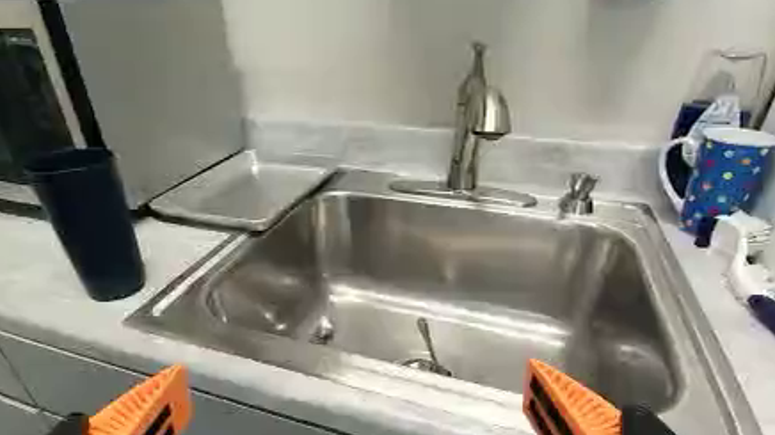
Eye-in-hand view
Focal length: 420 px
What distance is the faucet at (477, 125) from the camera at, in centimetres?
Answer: 52.1
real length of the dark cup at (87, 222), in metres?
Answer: 0.185
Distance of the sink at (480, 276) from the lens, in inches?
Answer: 30.5
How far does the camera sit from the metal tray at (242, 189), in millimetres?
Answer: 819
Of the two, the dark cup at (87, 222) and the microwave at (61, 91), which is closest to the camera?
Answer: dark cup
